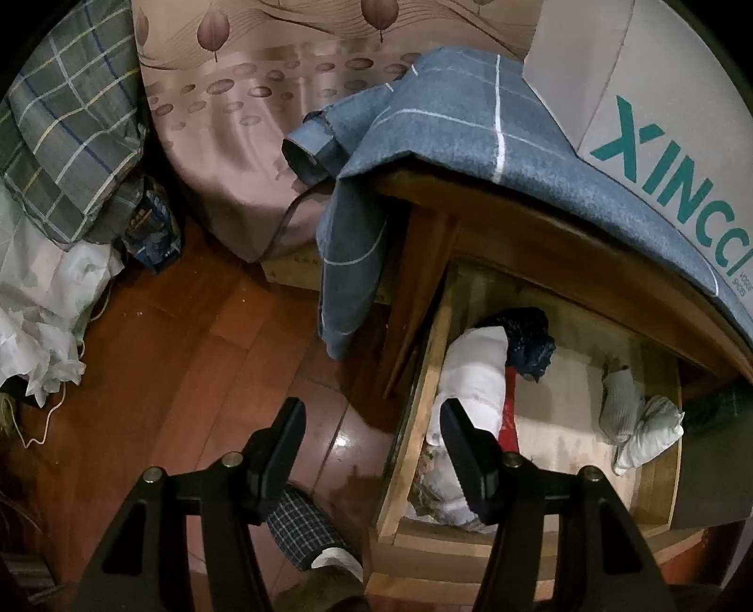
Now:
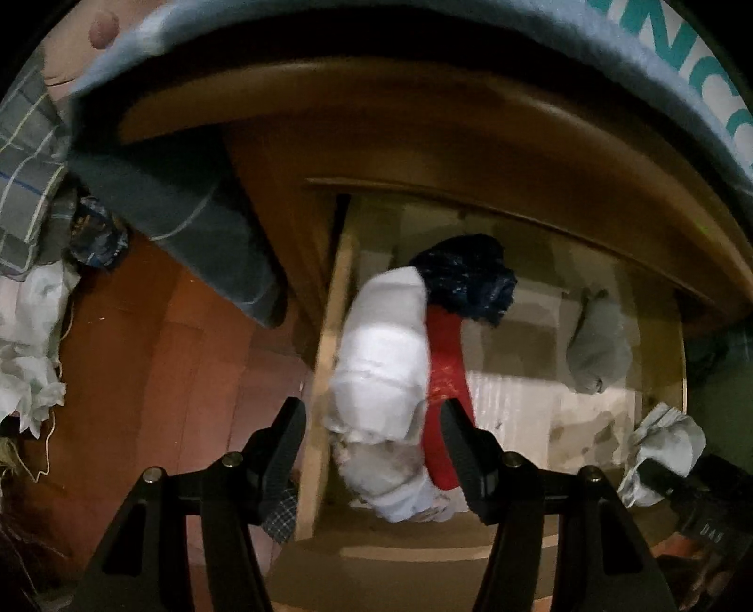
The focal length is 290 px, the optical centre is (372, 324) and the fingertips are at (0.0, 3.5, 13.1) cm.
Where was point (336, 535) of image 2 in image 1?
[410, 533]
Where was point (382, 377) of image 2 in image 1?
[486, 400]
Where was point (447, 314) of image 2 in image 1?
[507, 366]
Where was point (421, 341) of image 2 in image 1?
[504, 381]
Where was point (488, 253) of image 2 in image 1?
[538, 322]
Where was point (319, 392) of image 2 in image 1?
[424, 411]
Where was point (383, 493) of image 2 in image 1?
[454, 499]
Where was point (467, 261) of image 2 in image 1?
[522, 327]
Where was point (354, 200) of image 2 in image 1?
[454, 268]
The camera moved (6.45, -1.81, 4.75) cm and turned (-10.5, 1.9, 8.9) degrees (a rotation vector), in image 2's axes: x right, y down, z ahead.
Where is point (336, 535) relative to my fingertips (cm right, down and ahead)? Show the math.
In image 1: (410, 533)
Lens distortion: too large to triangulate
Depth by eye: about 14.1 cm
Right of the camera: about -2.2 cm
Down from the camera: about 12.8 cm
From the fingertips = (right, down, depth) - fingertips = (-2.2, 12.8, 14.1) - (0.0, 3.5, 13.1) = (-2.2, 9.3, 1.0) cm
Would closing now pinch that exact spot? no
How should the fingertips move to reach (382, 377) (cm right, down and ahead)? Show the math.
In image 1: (486, 400)
Lens distortion: too large to triangulate
Depth by eye: about 12.8 cm
Right of the camera = (x - centre x) * depth / focal length = (382 - 372) * 12.8 / 290 = 0.4 cm
Down from the camera = (y - centre y) * depth / focal length = (377 - 324) * 12.8 / 290 = 2.3 cm
From the fingertips = (right, down, depth) - fingertips = (0.4, 2.3, 12.8) - (0.0, 3.5, 13.1) = (0.4, -1.2, -0.3) cm
Would closing now pinch that exact spot? maybe
